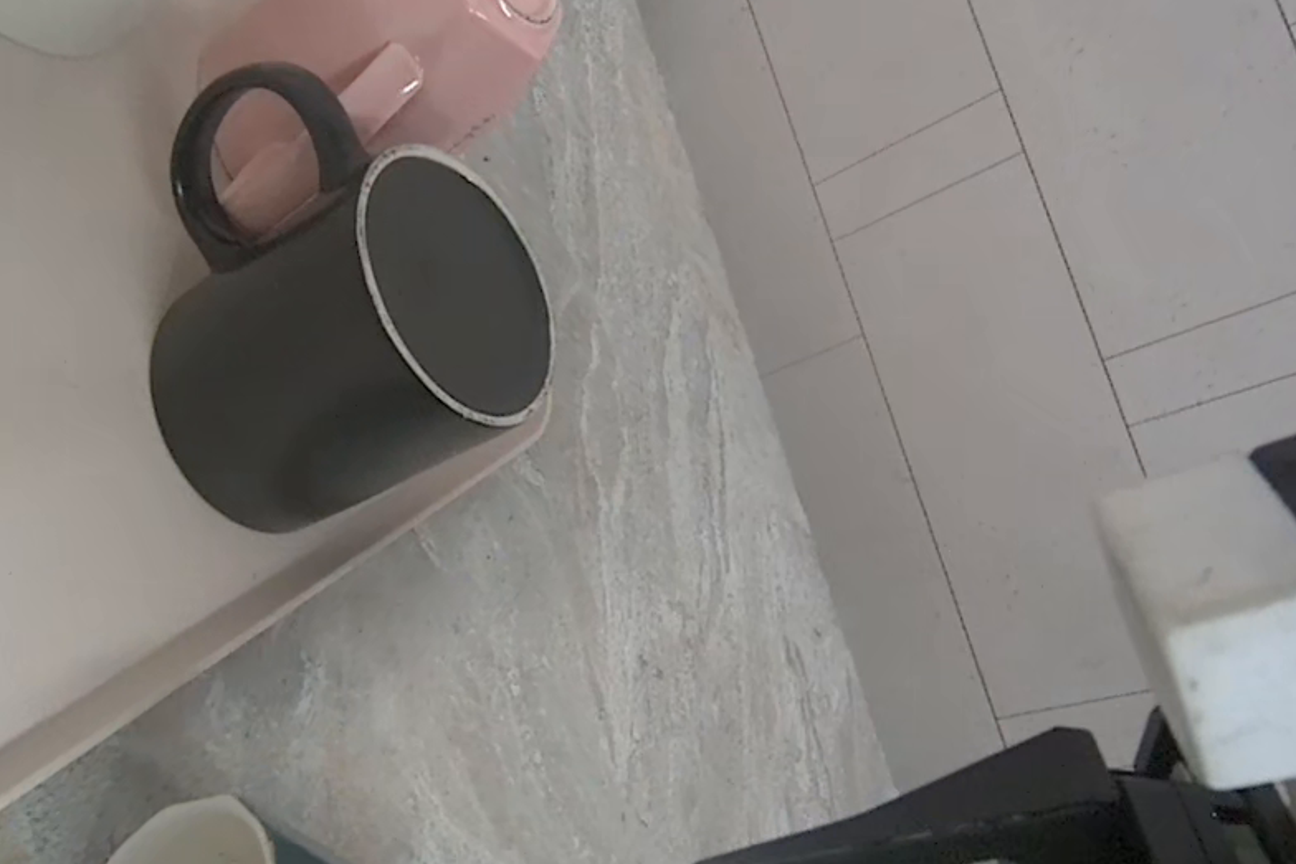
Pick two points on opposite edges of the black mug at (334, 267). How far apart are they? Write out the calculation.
Actual span ~ 11.0 cm
Edge pixels: (151, 359), (488, 190)
Span in pixels = sqrt((488 - 151)**2 + (359 - 190)**2) = 377 px
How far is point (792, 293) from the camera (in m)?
0.733
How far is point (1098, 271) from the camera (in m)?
0.626
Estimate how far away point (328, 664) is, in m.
0.356
